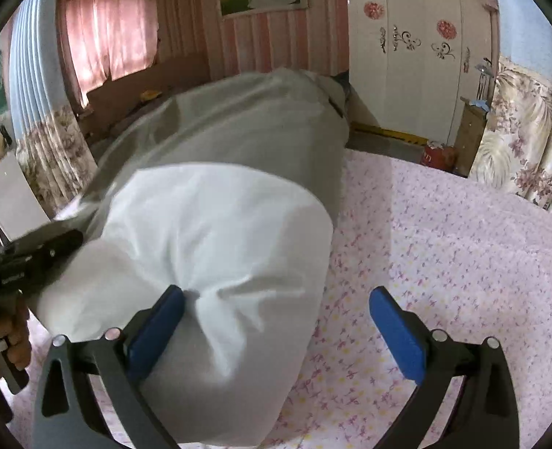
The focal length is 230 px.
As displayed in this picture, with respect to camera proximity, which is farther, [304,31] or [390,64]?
[304,31]

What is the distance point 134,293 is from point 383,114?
253.8 cm

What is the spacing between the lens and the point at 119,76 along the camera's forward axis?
165.2cm

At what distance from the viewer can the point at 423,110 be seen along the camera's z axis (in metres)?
1.739

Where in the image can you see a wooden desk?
[470,128]

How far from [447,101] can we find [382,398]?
2603mm

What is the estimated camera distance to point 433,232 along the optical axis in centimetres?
19.8

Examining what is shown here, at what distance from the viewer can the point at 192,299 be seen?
104 millimetres

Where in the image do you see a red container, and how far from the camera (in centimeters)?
(437, 154), 138.9 centimeters

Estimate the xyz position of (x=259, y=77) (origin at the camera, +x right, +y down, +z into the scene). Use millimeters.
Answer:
(-20, -180, 233)

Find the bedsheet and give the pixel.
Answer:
(440, 256)

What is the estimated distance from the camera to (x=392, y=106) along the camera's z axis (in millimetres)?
1877

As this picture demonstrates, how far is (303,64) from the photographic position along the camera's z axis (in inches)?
94.45

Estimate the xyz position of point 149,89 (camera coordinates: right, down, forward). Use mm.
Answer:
(-1525, -1615, 2022)

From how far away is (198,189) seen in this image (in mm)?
136

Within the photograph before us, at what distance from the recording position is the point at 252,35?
7.436 ft

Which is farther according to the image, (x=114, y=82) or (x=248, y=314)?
(x=114, y=82)

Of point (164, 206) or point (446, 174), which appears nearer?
point (164, 206)

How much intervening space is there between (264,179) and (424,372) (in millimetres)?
128

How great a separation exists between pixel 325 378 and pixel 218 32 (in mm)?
3740
